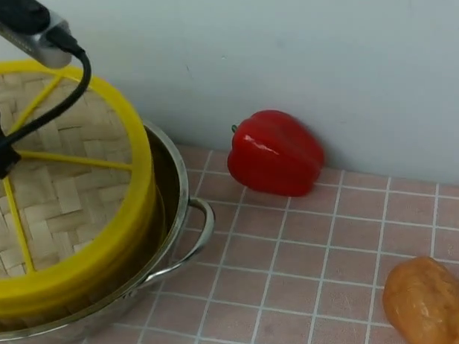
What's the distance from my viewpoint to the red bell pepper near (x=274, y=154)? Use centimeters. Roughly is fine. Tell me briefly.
The red bell pepper near (x=274, y=154) sits 64 cm from the camera.
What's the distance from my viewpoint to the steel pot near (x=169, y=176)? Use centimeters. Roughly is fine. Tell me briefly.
The steel pot near (x=169, y=176) sits 62 cm from the camera.
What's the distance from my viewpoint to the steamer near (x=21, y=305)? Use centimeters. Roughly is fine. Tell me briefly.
The steamer near (x=21, y=305) sits 53 cm from the camera.
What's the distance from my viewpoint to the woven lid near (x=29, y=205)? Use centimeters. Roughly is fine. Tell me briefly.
The woven lid near (x=29, y=205) sits 56 cm from the camera.
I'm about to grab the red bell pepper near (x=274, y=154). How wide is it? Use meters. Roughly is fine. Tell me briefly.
Measured across, the red bell pepper near (x=274, y=154) comes to 0.09 m.
